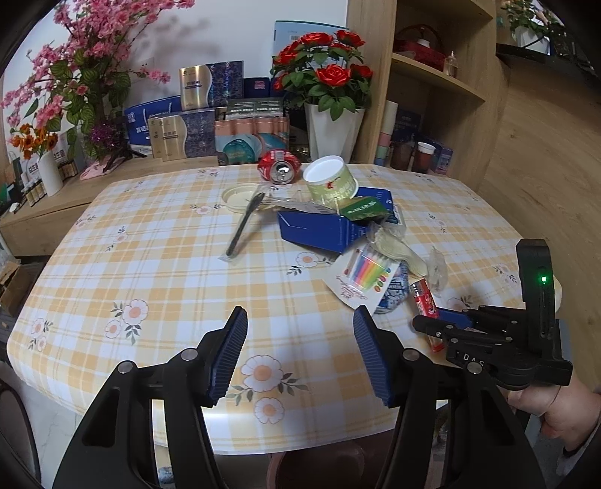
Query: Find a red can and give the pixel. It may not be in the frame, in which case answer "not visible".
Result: (x=279, y=171)
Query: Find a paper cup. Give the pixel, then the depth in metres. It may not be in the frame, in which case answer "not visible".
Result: (x=330, y=182), 0.340 meters
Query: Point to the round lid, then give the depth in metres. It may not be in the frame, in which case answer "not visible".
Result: (x=238, y=195), 0.435 meters
